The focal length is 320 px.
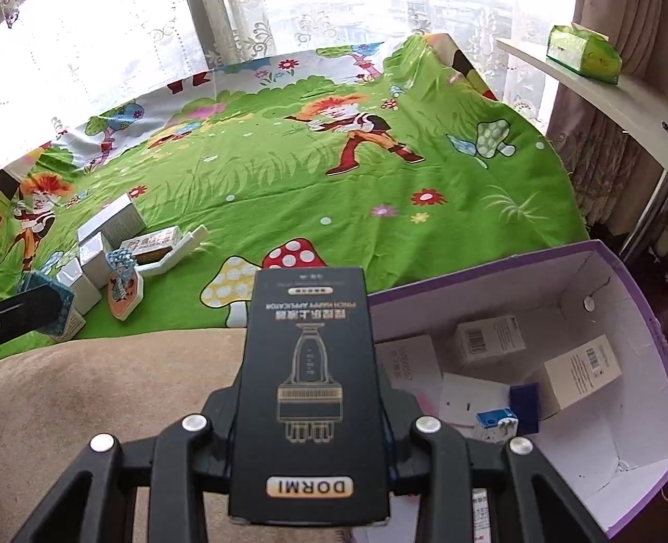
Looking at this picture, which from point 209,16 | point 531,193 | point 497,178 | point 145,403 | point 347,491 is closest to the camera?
point 347,491

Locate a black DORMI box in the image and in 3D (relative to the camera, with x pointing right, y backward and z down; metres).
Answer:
(309, 388), at (-0.006, -0.077, 0.029)

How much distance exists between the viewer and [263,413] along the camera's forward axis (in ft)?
0.24

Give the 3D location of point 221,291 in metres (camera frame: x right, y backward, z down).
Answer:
(-0.097, -0.267, 0.017)

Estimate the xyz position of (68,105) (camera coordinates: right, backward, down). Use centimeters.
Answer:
(-66.6, -52.1, -43.7)

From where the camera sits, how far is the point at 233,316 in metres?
0.25

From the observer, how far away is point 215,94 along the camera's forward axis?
590 millimetres

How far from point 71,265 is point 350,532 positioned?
1.165 feet

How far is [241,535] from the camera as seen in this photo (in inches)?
3.87

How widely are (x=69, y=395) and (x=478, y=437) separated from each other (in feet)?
0.98

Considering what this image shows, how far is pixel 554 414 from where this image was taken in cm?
22.7

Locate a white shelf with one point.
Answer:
(620,107)

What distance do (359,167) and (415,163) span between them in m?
0.07

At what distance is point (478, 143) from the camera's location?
0.36 metres

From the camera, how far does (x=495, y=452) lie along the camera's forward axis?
2.57 inches

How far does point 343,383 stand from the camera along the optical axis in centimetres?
7.8

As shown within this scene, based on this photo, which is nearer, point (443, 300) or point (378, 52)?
point (443, 300)

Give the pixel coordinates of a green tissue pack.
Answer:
(579, 55)

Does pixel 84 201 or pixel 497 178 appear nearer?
pixel 497 178

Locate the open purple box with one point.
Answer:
(637, 297)
